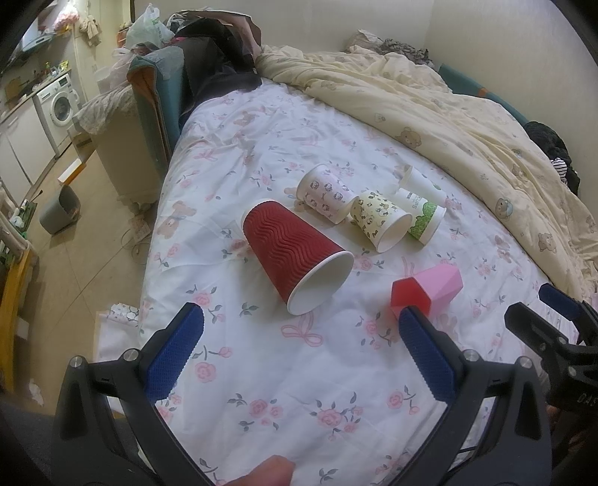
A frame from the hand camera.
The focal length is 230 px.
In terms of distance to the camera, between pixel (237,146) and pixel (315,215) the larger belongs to pixel (237,146).
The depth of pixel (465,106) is 25.1 in.
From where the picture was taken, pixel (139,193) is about 30.2 in away.
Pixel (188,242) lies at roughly 10.3 in from the camera.
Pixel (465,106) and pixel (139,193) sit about 54.6 in from each other.
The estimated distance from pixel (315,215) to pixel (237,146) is 8.8 in.
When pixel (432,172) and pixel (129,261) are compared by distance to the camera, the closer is pixel (432,172).
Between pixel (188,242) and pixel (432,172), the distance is 19.6 in.
